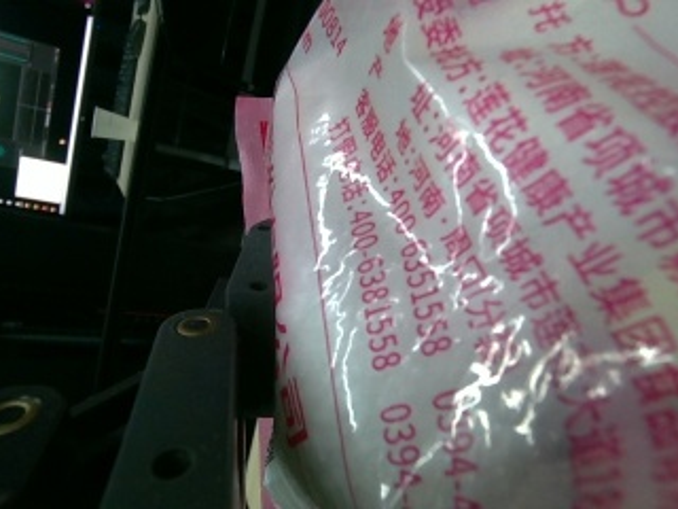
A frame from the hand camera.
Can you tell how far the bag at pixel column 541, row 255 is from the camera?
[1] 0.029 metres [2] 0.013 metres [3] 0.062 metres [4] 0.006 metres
[3]
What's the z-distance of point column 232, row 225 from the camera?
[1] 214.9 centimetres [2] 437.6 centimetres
[1]
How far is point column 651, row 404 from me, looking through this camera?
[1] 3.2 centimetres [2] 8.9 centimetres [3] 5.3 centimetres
[3]
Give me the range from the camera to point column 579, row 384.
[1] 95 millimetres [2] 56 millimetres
[2]
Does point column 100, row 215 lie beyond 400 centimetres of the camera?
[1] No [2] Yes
[1]
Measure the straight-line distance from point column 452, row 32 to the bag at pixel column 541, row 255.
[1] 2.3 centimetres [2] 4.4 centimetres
[2]
